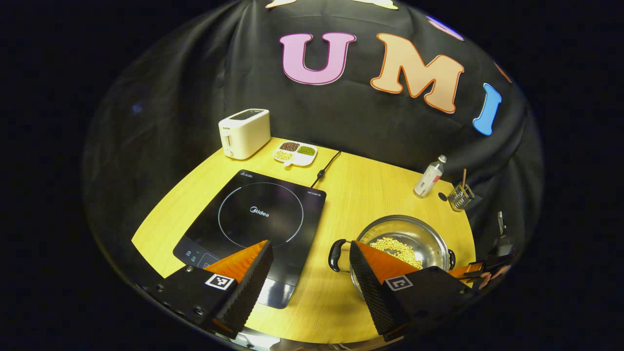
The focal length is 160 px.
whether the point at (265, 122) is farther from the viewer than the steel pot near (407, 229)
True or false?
True.
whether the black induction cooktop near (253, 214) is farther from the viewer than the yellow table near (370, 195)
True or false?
False.
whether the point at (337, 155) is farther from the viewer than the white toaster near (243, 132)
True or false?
True.
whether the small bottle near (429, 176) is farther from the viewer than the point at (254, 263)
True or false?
True.
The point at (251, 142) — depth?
Approx. 52.2 centimeters.
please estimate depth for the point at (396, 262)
Approx. 9.5 centimeters.
